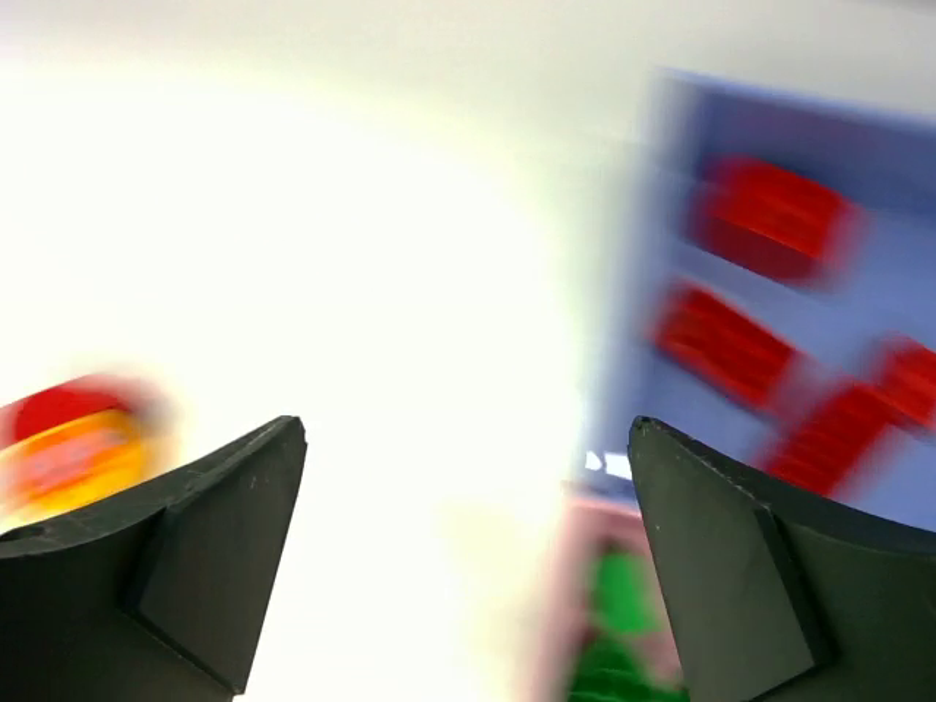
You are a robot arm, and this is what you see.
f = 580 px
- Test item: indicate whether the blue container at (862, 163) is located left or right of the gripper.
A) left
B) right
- B)
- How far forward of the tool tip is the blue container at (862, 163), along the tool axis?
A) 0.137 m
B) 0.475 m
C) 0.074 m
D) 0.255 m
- A)
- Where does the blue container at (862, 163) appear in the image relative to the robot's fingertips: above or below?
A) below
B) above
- B)
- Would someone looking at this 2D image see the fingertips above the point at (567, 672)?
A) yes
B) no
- A)
